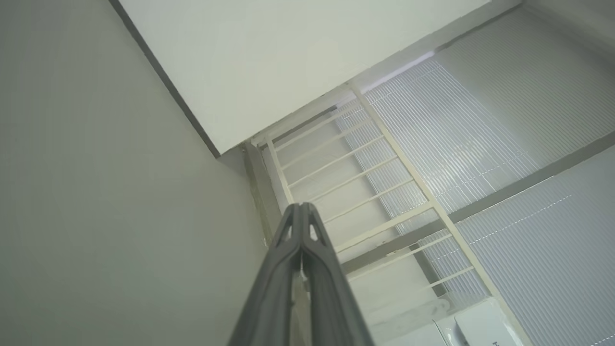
How far back from the lens is the surface at (x=195, y=87)? Report lengths in metres. Roughly is fine.

1.3 metres

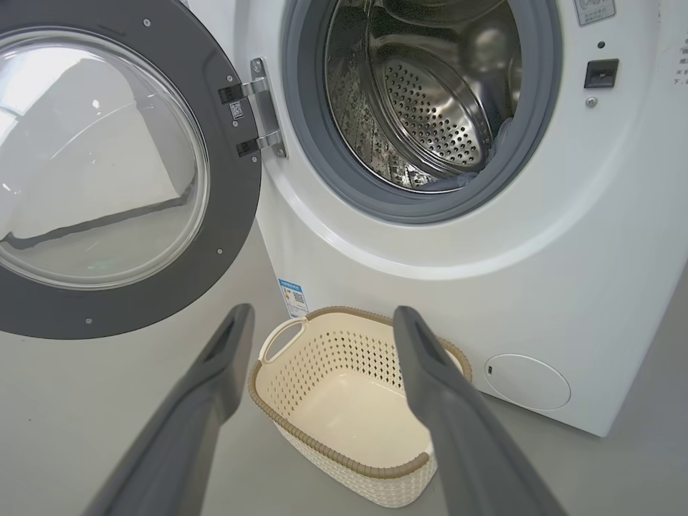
How far back from the lens is the surface at (x=594, y=153)? Report lengths in metres. Roughly is fine.

0.3 metres

